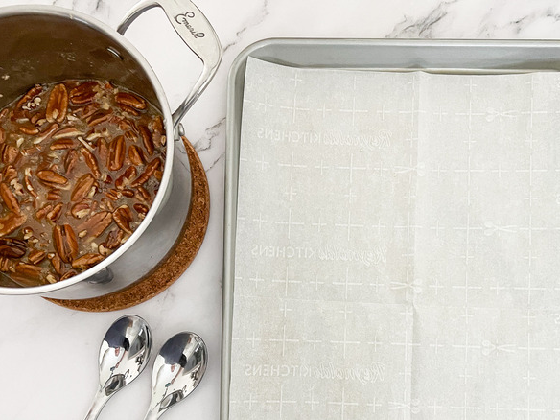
* **camera range to the cork trivet:** 28 inches
* **pixel <380, 16> depth from viewpoint:** 30 inches
* **the praline mixture depth from viewpoint:** 26 inches
* **est. distance pixel <93, 197> to the cork trivet @ <170, 260>:** 3 inches
